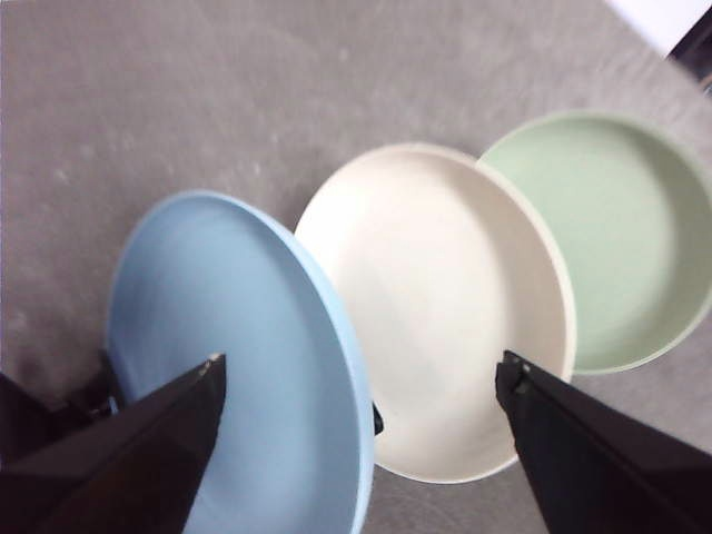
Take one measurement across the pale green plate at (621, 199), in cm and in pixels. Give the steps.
True size ≈ 18.7 cm
Opposite edges: (569, 114), (671, 346)
Size in pixels = √((671 - 569)² + (346 - 114)²) = 253 px
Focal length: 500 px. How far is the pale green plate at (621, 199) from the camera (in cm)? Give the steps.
Depth = focal length × true size / size in pixels = 500 × 18.7 / 253 = 37.0 cm
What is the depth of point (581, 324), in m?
0.40
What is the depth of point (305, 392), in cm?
23.8
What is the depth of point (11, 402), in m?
0.26
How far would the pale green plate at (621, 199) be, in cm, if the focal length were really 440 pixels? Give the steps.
Depth = focal length × true size / size in pixels = 440 × 18.7 / 253 = 32.5 cm
